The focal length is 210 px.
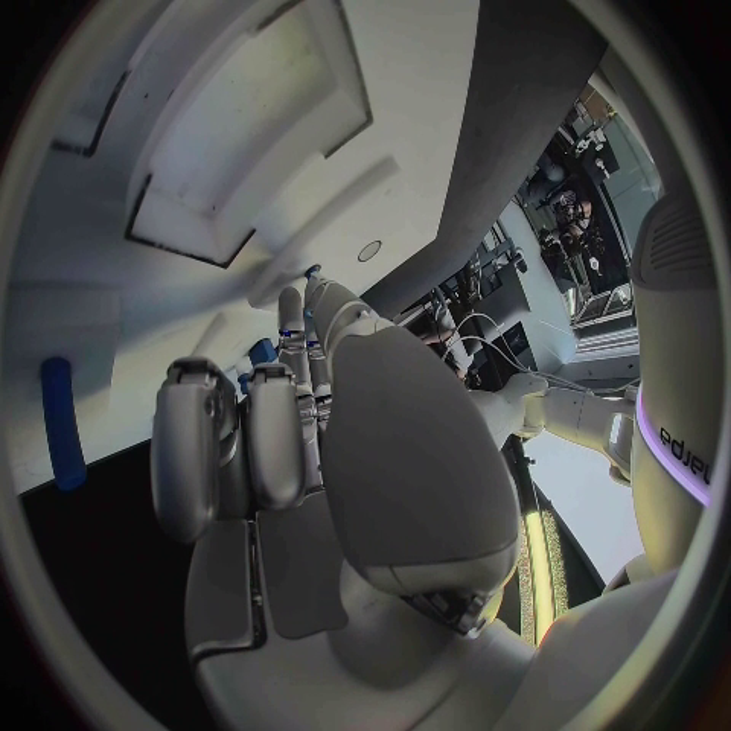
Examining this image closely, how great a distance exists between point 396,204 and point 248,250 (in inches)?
3.95

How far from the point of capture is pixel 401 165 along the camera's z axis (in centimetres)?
9.8

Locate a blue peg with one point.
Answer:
(58, 422)

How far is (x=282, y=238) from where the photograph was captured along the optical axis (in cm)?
9.9

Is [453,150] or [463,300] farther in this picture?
[463,300]

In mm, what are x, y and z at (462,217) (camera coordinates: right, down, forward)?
(138, -160, 230)

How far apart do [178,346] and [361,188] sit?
140 millimetres

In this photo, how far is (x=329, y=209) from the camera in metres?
0.097

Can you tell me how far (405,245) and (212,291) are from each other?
7.30 inches

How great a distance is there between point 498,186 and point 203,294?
0.326 metres

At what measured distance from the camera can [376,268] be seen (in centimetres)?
21.0

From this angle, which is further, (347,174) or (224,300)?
(224,300)

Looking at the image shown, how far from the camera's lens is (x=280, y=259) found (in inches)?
4.29

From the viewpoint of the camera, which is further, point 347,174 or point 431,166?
point 431,166

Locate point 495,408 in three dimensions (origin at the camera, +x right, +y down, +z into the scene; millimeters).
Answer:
(245, 63, 320)

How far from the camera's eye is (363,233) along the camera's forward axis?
0.432 ft

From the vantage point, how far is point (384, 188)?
10.2cm

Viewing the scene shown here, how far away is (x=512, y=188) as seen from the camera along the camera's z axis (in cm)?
21.0
